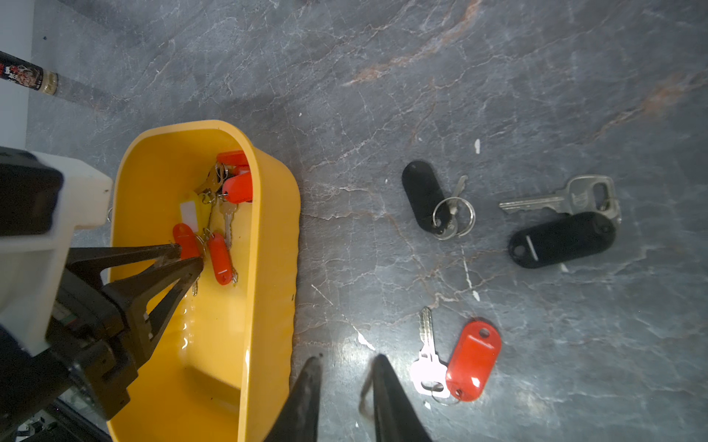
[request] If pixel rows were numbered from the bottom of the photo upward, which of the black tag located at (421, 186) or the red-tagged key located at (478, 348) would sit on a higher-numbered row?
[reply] The black tag.
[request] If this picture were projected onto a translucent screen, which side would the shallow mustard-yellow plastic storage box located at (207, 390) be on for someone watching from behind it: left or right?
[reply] Right.
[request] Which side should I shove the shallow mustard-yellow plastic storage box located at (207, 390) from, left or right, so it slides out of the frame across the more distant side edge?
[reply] Left.
